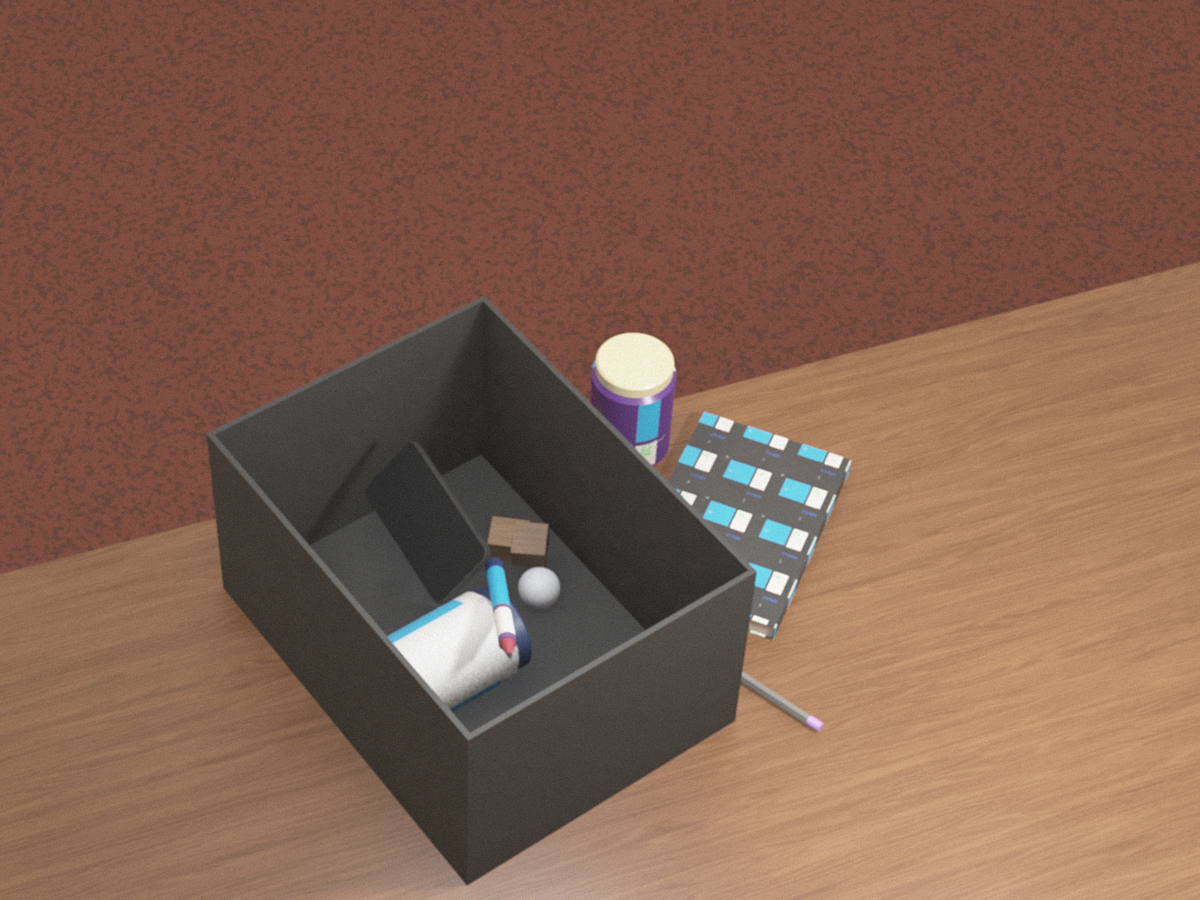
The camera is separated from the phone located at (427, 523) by 2.32 m.
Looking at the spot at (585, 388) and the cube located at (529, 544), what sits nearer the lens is the cube located at (529, 544).
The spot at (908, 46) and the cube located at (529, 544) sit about 1.82 m from each other.
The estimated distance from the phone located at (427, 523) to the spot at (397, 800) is 0.26 m.
